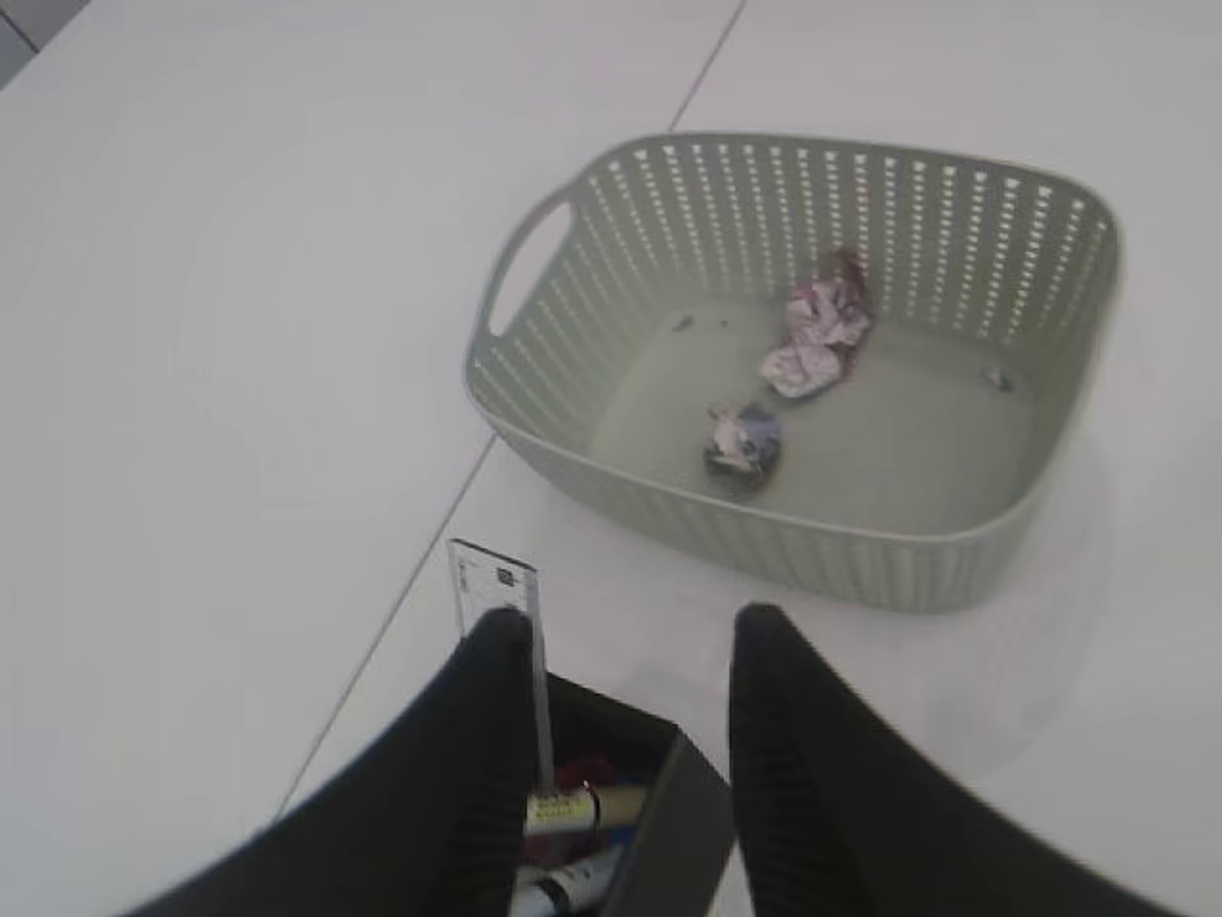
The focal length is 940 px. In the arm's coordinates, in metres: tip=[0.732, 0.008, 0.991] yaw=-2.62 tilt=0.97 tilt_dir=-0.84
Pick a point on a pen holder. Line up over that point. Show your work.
Pen holder: pixel (667, 830)
Spot straight below the gripper: (825, 896)
Error right in the image ≈ -0.031 m
Error up in the image ≈ 0.006 m
Image right, in the arm's axes = (cos(yaw), sin(yaw)) = (cos(-2.62), sin(-2.62)) = (-0.867, -0.498)
Image up, in the arm's axes = (-sin(yaw), cos(yaw)) = (0.498, -0.867)
Move = error right × image right + error up × image up = -0.031 × (-0.867, -0.498) + 0.006 × (0.498, -0.867) = (0.030, 0.010) m
Goal = tip + move = (0.732, 0.008) + (0.030, 0.010) = (0.762, 0.018) m
Distance to move = √(0.030² + 0.010²) = 0.032 m
Lined up before moving (within 0.02 m)? 0.032 ≥ 0.02, so no
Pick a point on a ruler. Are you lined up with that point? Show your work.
Ruler: pixel (497, 583)
Spot straight below the gripper: (825, 896)
Error right in the image ≈ -0.064 m
Error up in the image ≈ 0.060 m
Image right, in the arm's axes = (cos(yaw), sin(yaw)) = (cos(-2.62), sin(-2.62)) = (-0.867, -0.498)
Image up, in the arm's axes = (-sin(yaw), cos(yaw)) = (0.498, -0.867)
Move = error right × image right + error up × image up = -0.064 × (-0.867, -0.498) + 0.060 × (0.498, -0.867) = (0.085, -0.020) m
Goal = tip + move = (0.732, 0.008) + (0.085, -0.020) = (0.817, -0.012) m
Distance to move = √(0.085² + (-0.020)²) = 0.087 m
Lined up (within 0.02 m)? 0.087 ≥ 0.02, so no
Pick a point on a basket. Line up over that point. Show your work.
Basket: pixel (573, 409)
Spot straight below the gripper: (825, 896)
Error right in the image ≈ -0.085 m
Error up in the image ≈ 0.192 m
Image right, in the arm's axes = (cos(yaw), sin(yaw)) = (cos(-2.62), sin(-2.62)) = (-0.867, -0.498)
Image up, in the arm's axes = (-sin(yaw), cos(yaw)) = (0.498, -0.867)
Move = error right × image right + error up × image up = -0.085 × (-0.867, -0.498) + 0.192 × (0.498, -0.867) = (0.169, -0.124) m
Goal = tip + move = (0.732, 0.008) + (0.169, -0.124) = (0.901, -0.116) m
Distance to move = √(0.169² + (-0.124)²) = 0.210 m
Lined up before moving (within 0.02 m)? 0.210 ≥ 0.02, so no
